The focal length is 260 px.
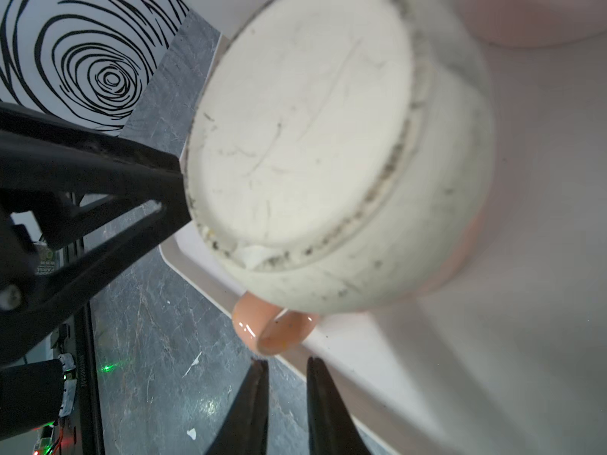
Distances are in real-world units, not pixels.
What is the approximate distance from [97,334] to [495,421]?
36.7 cm

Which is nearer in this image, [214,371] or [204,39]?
[214,371]

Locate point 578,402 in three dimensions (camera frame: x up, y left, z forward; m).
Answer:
(-0.056, -0.094, 0.095)

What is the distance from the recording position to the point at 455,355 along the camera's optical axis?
113mm

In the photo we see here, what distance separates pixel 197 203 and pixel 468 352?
12.0cm

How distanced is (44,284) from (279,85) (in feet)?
0.317

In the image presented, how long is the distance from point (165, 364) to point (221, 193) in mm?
212

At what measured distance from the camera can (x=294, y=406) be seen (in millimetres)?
148

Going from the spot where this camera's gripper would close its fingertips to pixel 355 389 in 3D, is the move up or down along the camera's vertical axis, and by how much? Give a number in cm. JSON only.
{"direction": "down", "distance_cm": 2.7}

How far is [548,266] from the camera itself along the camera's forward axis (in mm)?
104

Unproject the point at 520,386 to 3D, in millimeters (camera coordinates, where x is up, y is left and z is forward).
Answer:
(-56, -81, 102)

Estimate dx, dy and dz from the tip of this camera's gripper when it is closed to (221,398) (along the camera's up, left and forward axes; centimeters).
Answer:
(-6.2, 5.0, 8.2)

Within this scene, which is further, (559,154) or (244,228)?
(559,154)

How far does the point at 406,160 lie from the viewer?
0.043 metres

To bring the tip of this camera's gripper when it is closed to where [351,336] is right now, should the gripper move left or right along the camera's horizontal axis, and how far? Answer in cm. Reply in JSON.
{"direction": "right", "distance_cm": 3.2}

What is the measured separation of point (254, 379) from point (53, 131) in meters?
0.132

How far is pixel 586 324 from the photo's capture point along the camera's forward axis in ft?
0.317

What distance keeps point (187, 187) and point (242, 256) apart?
1.22 inches

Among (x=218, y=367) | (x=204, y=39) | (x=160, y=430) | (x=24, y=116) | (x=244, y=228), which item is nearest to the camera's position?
(x=244, y=228)

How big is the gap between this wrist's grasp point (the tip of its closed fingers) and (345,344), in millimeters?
52

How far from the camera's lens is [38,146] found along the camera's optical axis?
6.6 centimetres

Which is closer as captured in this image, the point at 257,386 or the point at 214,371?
the point at 257,386

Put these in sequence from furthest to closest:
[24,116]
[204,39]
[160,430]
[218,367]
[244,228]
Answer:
[204,39], [160,430], [218,367], [24,116], [244,228]

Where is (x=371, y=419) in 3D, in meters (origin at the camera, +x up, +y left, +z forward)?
(-0.085, -0.032, 0.124)

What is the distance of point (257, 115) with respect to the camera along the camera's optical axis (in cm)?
6.5

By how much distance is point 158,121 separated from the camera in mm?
292

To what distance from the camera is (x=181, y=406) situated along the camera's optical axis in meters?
0.195
